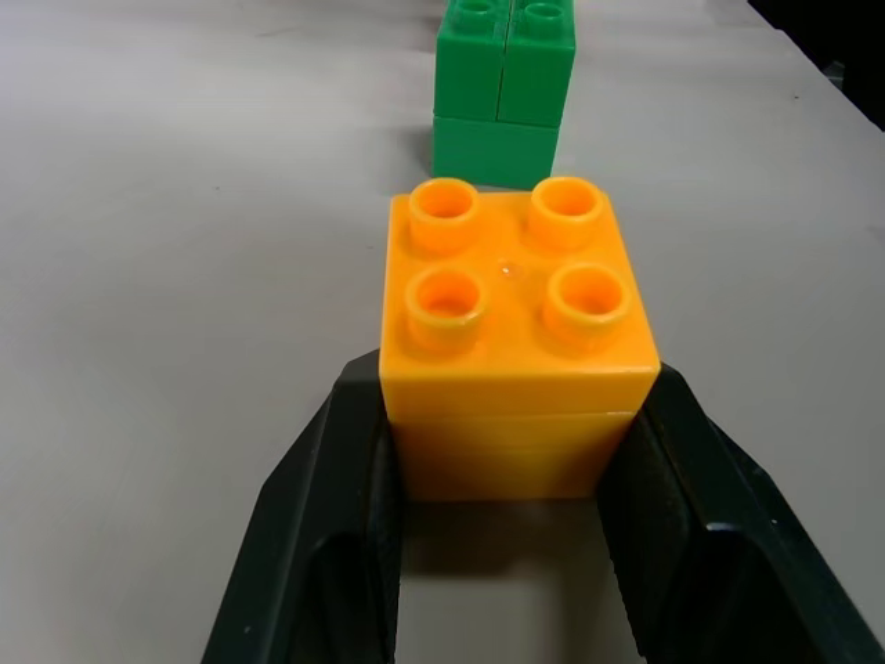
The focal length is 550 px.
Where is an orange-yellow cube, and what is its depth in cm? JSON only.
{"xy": [517, 334], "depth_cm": 6.6}
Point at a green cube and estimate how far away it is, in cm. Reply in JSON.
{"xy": [506, 82], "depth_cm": 12.3}
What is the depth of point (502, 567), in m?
0.076
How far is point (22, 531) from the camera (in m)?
0.080
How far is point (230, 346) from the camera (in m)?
0.103
